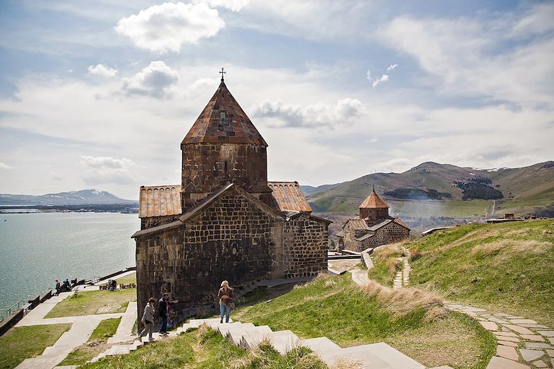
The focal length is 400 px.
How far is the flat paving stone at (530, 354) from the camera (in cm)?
523.4
